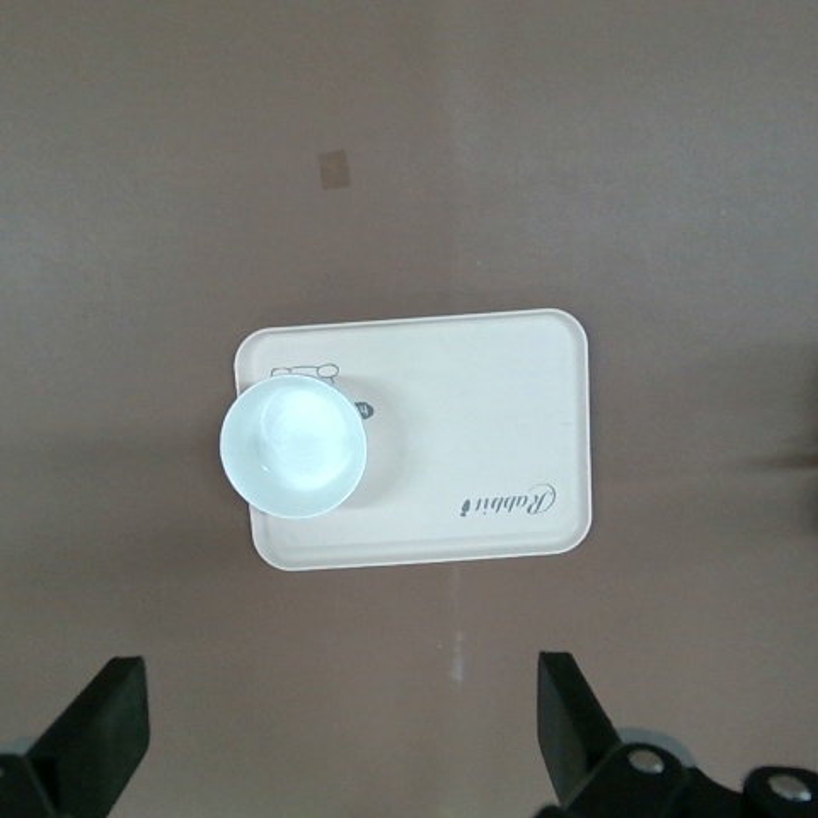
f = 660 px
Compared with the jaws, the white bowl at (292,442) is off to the left.
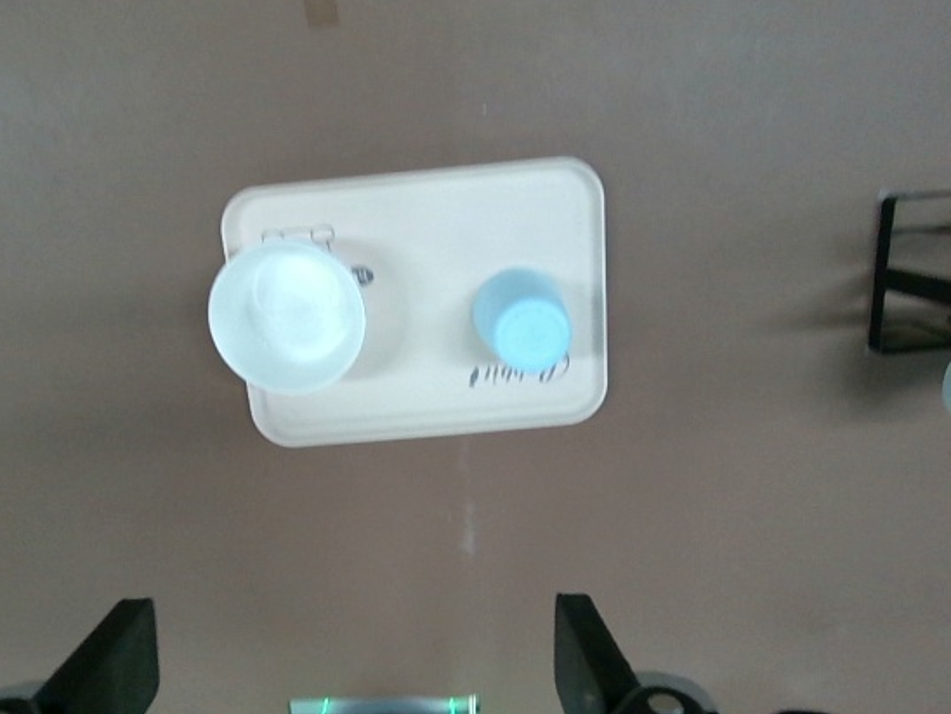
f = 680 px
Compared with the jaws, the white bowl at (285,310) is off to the left.
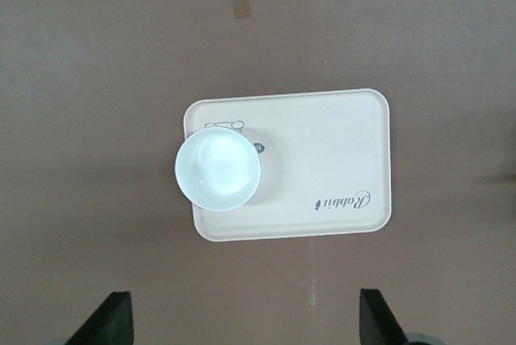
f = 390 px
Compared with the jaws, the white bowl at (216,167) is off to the left.
